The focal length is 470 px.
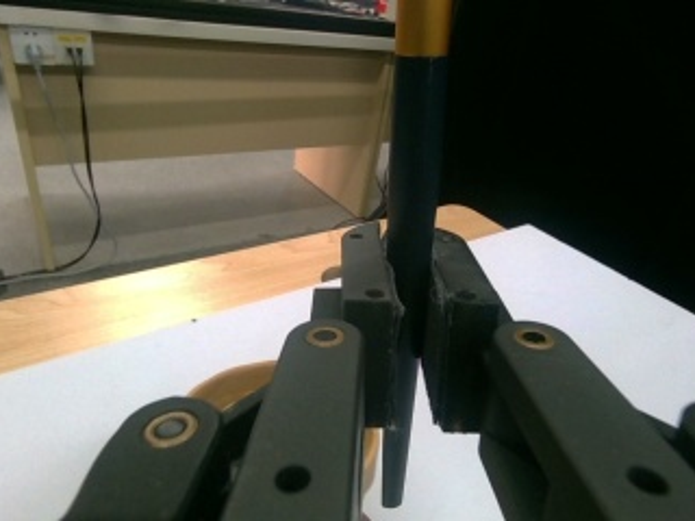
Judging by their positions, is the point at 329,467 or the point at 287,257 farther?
the point at 287,257

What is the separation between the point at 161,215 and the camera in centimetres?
185.0

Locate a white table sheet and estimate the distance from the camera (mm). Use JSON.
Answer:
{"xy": [587, 283], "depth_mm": 451}

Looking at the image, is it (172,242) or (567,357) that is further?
(172,242)

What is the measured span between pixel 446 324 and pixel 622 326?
38.3cm

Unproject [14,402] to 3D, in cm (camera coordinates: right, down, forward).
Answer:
(-17.9, 7.6, 25.2)

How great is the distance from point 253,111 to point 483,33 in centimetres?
75.3

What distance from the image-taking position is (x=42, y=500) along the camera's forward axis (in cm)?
21.2

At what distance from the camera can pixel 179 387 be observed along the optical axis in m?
0.276

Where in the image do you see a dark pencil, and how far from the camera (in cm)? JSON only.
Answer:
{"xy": [415, 196], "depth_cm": 8.8}

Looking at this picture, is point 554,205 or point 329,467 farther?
point 554,205

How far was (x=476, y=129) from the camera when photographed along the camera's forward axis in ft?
4.355

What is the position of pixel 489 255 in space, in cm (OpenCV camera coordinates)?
(14.3, -0.6, 47.1)

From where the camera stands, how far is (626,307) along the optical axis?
42.3cm

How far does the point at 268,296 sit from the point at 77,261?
1378mm

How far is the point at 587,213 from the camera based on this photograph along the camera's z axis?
112.3cm

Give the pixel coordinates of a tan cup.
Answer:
(222, 387)

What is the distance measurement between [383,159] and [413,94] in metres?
1.896

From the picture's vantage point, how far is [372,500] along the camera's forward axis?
23.3 centimetres

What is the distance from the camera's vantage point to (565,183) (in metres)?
1.153
